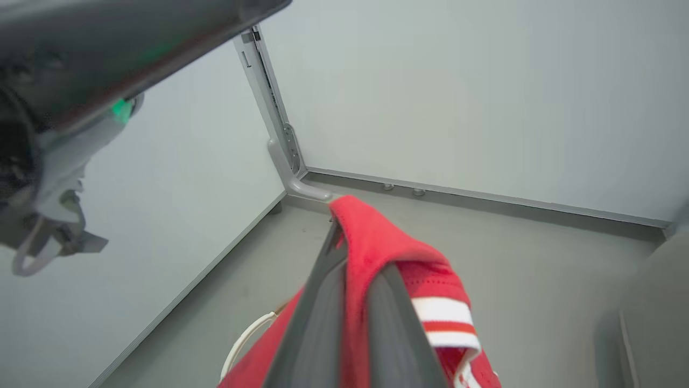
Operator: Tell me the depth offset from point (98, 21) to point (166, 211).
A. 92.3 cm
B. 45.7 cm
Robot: B.
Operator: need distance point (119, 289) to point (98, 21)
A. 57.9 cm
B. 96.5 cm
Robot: A.
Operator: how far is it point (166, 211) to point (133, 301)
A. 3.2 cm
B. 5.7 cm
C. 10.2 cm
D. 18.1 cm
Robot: D.
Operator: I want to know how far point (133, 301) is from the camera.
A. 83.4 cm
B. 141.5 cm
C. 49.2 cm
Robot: C.
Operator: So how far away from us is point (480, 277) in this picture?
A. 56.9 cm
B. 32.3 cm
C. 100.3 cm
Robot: A.
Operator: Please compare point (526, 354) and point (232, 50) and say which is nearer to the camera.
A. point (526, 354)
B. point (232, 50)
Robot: A.
